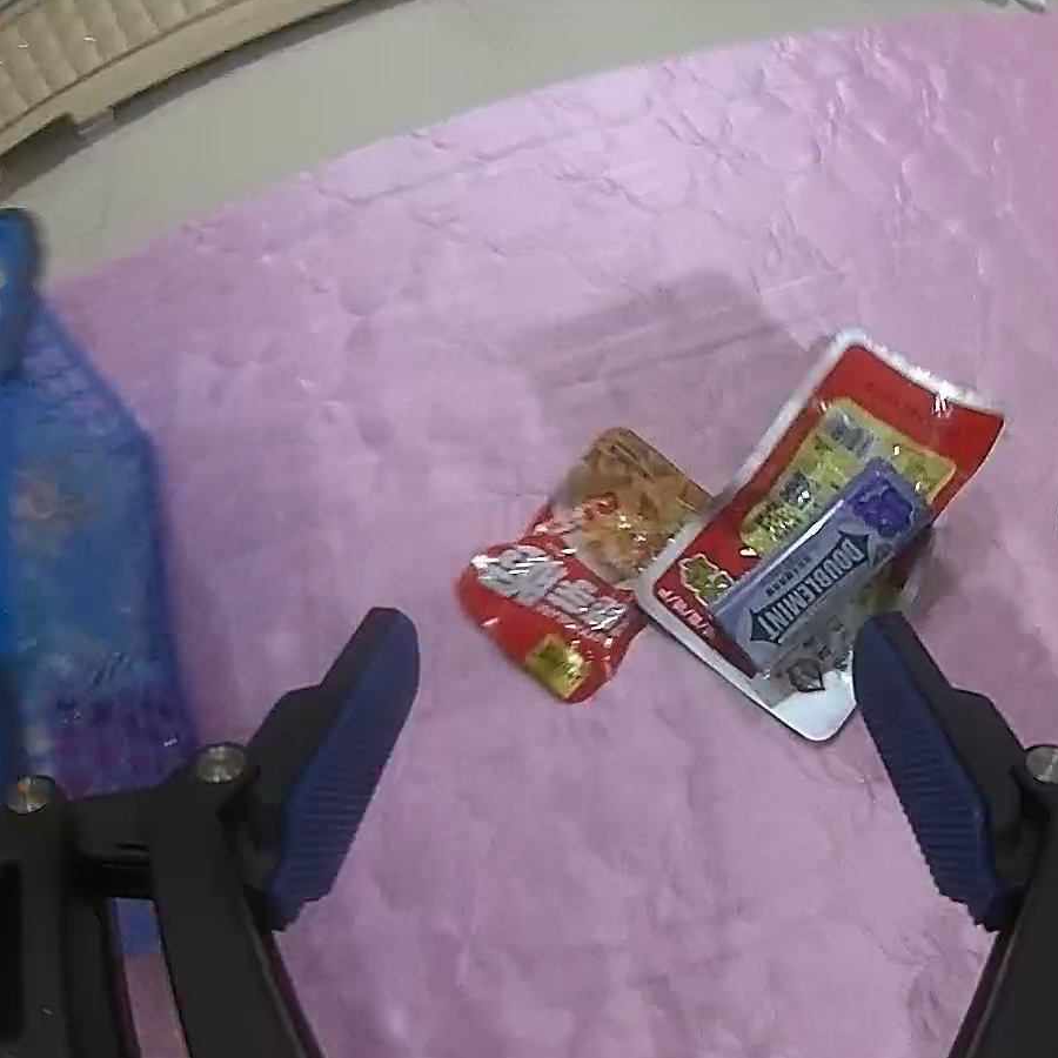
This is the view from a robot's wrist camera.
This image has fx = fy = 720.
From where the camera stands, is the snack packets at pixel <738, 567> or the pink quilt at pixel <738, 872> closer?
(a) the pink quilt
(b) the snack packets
a
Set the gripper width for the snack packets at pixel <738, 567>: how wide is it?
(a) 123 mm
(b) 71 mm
b
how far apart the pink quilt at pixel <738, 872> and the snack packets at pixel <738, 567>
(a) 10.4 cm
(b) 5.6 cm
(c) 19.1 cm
a
